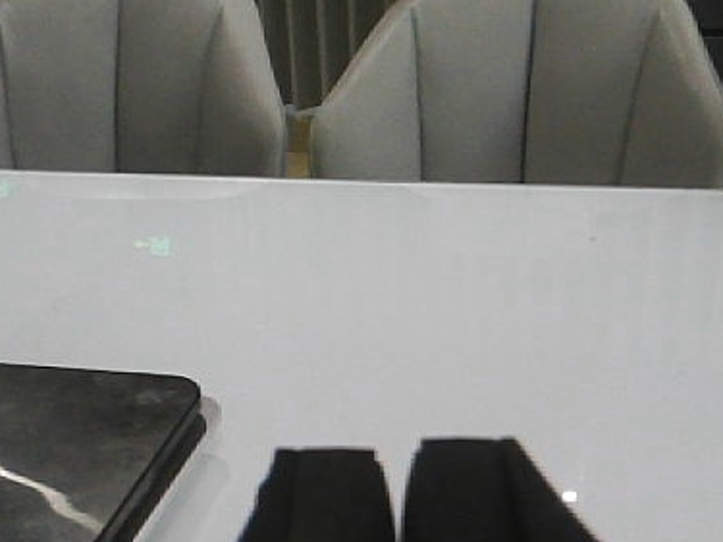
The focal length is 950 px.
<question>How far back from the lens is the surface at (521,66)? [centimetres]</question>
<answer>~114 cm</answer>
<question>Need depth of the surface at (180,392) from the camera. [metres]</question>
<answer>~0.47 m</answer>
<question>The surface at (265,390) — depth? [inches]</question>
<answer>~21 in</answer>
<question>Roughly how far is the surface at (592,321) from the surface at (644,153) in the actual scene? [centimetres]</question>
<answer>~50 cm</answer>
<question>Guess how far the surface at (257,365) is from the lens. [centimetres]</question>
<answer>~57 cm</answer>
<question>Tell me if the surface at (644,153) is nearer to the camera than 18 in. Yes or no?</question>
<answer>No</answer>
